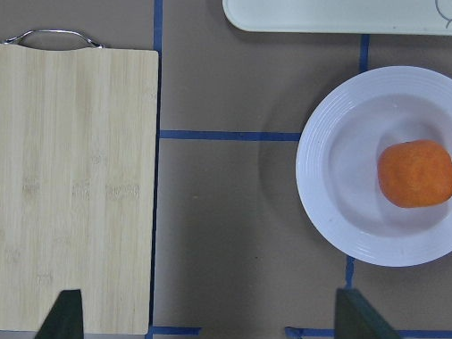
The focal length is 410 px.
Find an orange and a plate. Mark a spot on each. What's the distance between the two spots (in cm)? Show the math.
Orange: at (415, 169), depth: about 43.3 cm
Plate: at (388, 105), depth: about 46.6 cm
Offset across the image: about 7.2 cm
Depth offset = 46.6 - 43.3 = 3.3 cm
Total distance = sqrt(offset across the image^2 + depth offset^2) = sqrt(7.2^2 + 3.3^2) = 7.9 cm
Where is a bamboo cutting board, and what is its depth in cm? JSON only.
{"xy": [50, 131], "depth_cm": 46.6}
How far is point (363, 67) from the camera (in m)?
0.483
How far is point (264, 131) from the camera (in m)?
0.487
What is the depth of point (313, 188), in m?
0.461
